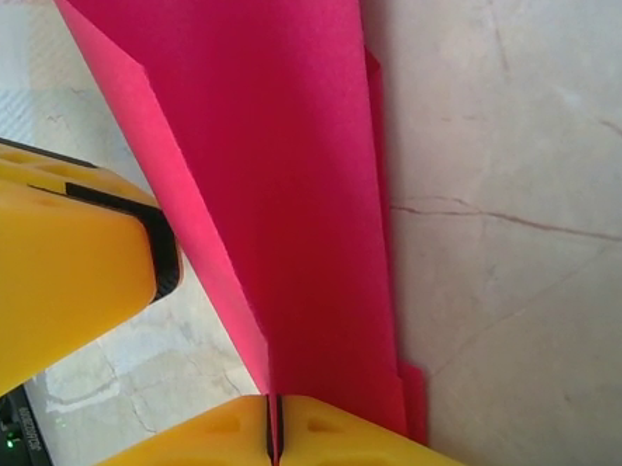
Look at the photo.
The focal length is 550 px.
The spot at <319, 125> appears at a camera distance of 77mm.
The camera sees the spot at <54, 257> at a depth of 77mm.
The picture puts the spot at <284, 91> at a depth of 79mm.
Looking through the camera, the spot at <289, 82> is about 79mm away.
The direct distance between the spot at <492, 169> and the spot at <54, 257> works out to 60mm.
